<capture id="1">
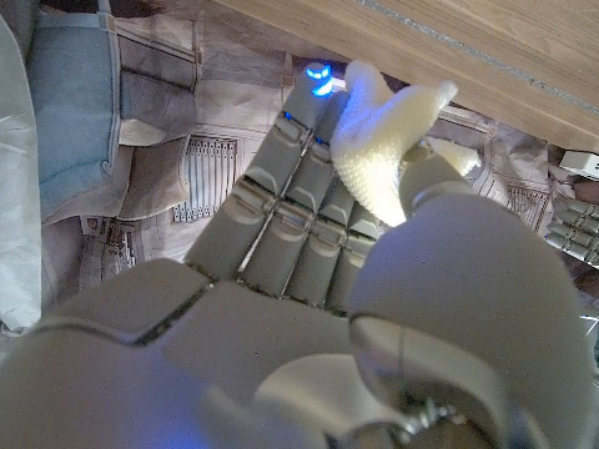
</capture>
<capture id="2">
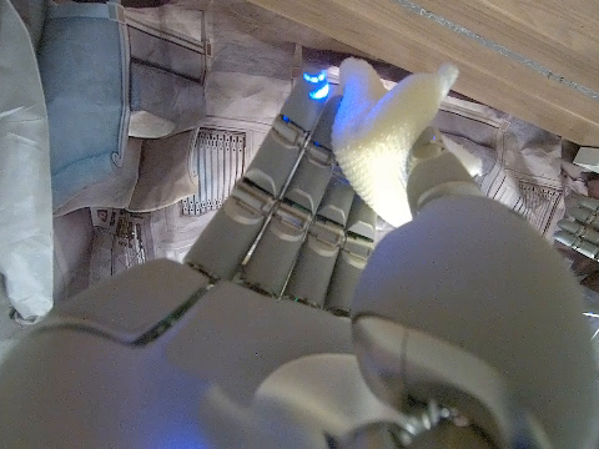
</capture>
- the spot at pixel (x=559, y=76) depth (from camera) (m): 0.408
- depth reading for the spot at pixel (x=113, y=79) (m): 0.608
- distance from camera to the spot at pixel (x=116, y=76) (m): 0.610
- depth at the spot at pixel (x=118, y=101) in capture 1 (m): 0.633
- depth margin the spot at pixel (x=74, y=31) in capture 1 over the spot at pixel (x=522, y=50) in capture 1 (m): 0.209
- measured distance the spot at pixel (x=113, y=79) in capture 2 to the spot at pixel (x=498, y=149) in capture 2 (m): 0.925
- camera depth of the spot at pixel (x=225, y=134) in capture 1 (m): 0.616
